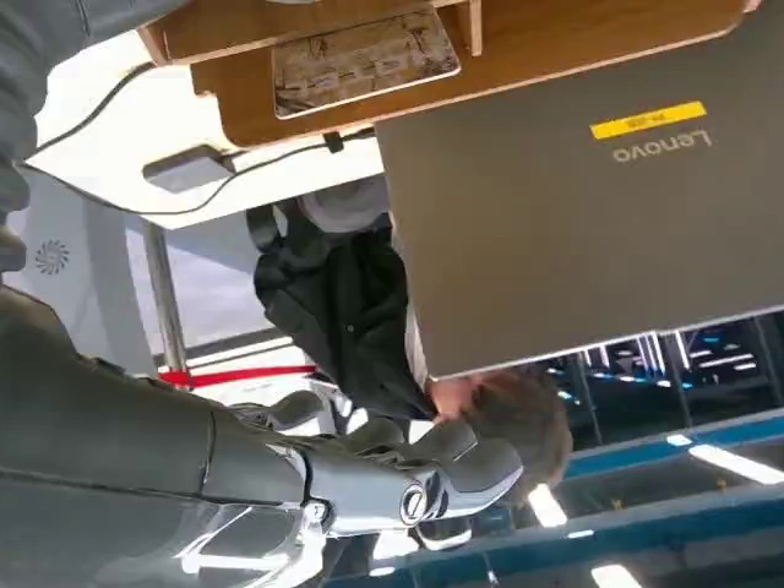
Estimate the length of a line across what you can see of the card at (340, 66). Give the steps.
Physical span ~ 5.5 cm
Edges: (270, 85), (448, 38)
Span in pixels = sqrt((448 - 270)**2 + (85 - 38)**2) = 184 px
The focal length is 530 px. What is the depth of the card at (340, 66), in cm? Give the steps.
Distance = focal length * physical span / span in pixels = 530 * 5.5 / 184 = 15.8 cm
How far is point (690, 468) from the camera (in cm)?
473.2
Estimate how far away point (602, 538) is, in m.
3.77
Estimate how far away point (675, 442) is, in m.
5.20
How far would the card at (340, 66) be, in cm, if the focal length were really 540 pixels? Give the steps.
Distance = focal length * physical span / span in pixels = 540 * 5.5 / 184 = 16.1 cm
